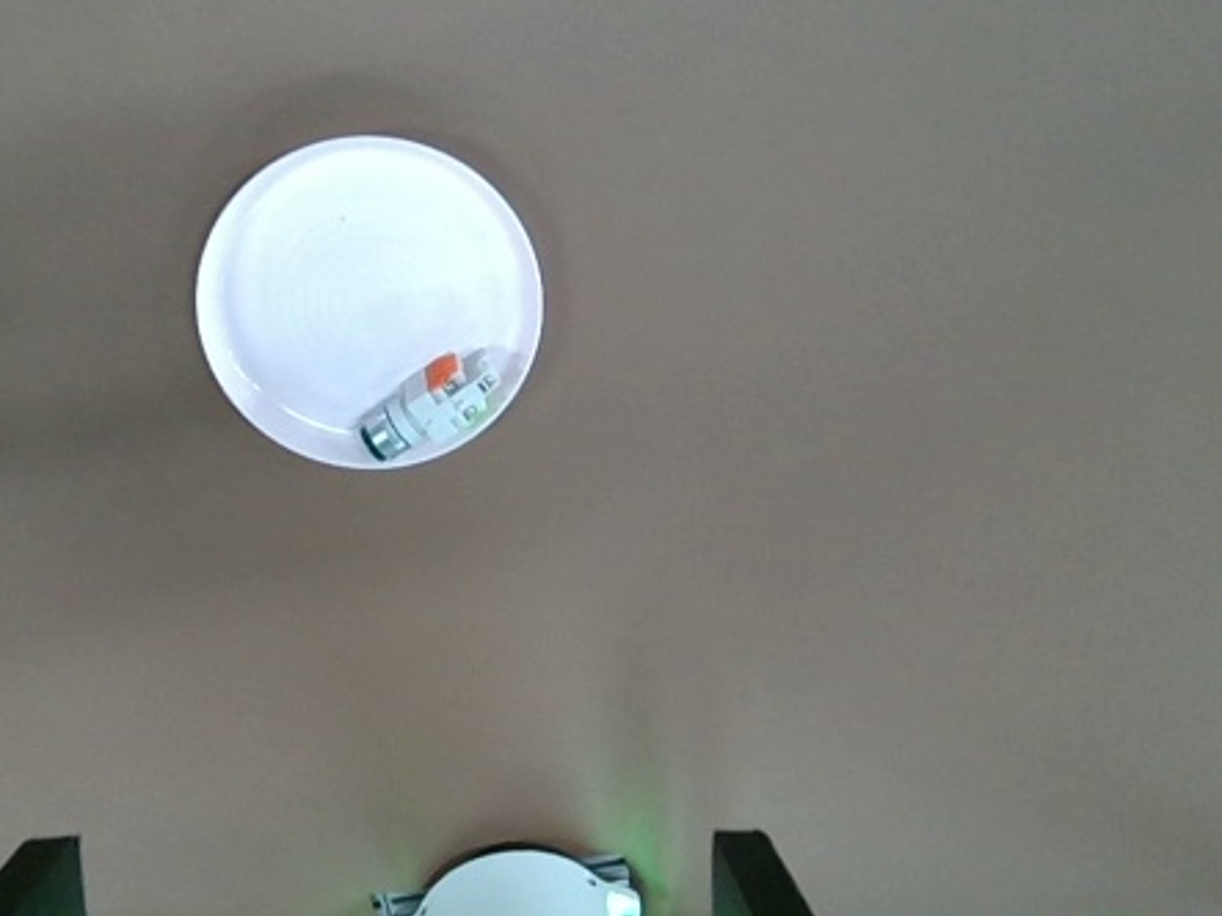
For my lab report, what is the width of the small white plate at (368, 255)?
Somewhere near 18.5 centimetres.
